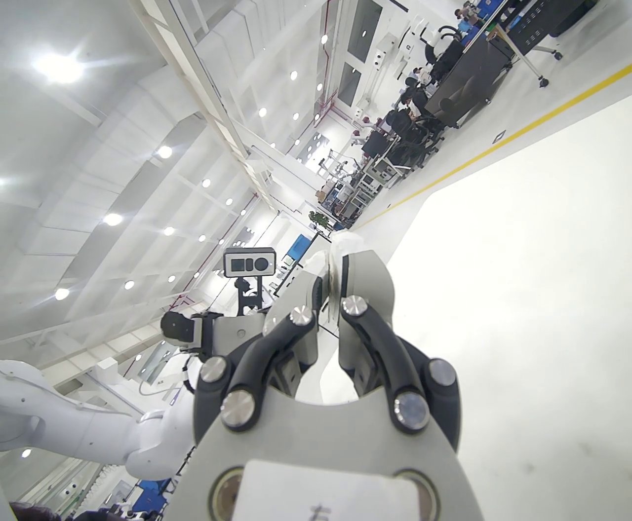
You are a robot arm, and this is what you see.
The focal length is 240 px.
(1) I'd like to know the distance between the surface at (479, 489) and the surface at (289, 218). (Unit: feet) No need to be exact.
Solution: 23
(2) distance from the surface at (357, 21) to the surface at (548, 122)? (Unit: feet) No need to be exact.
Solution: 20
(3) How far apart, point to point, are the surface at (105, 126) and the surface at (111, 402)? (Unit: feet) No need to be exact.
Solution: 16
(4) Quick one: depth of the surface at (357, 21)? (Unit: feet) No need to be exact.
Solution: 18
